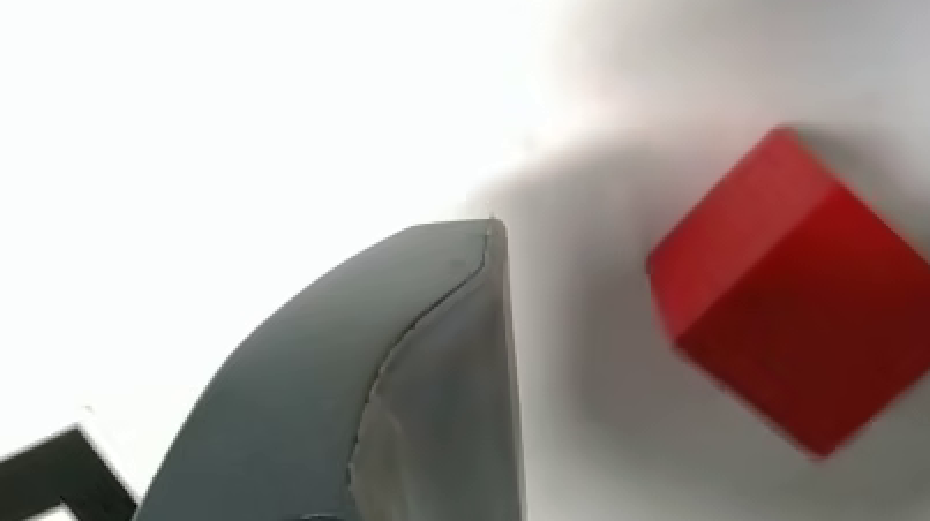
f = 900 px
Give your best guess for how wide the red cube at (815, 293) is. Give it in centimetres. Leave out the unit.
5.3
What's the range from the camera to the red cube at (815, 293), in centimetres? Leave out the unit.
15.5
